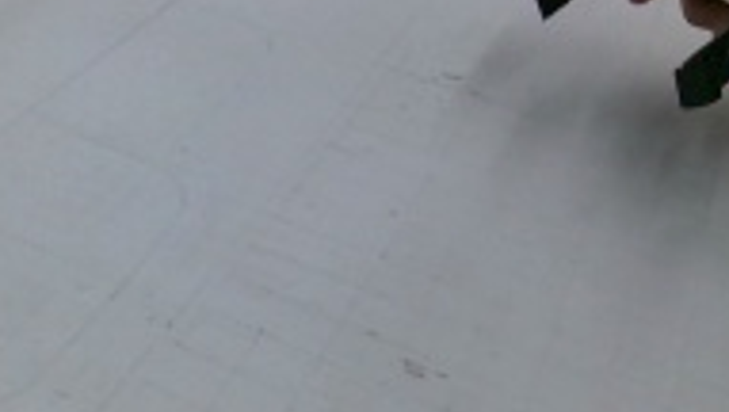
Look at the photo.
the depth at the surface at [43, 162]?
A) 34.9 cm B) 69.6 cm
A) 34.9 cm
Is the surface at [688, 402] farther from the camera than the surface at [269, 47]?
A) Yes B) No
B) No
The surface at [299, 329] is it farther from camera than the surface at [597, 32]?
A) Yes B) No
B) No
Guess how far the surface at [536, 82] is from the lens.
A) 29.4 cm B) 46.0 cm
B) 46.0 cm
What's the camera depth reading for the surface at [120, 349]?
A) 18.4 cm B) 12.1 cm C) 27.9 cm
C) 27.9 cm
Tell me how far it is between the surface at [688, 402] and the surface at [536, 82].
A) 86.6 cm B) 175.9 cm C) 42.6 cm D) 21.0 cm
D) 21.0 cm
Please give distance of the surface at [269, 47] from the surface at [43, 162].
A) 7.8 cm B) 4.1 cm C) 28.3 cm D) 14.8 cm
D) 14.8 cm
